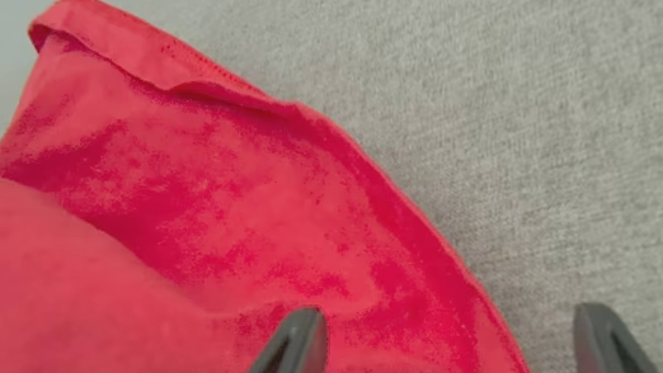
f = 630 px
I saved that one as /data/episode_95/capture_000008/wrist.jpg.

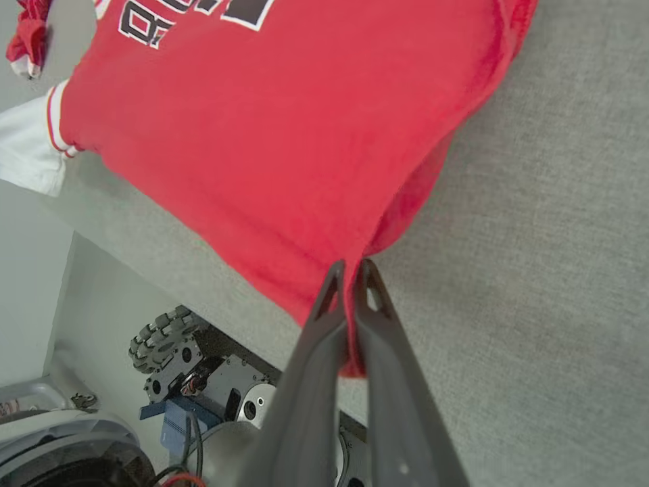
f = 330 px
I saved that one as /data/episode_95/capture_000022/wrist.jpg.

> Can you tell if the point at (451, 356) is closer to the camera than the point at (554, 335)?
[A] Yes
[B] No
B
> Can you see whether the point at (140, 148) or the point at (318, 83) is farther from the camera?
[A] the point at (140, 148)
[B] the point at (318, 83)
A
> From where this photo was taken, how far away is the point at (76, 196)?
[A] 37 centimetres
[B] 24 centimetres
A
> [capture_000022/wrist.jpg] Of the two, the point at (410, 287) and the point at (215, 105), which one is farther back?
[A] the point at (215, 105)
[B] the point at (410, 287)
A
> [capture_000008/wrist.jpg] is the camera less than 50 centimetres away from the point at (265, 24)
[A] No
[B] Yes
B
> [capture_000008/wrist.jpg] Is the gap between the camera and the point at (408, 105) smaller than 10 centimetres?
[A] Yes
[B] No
B
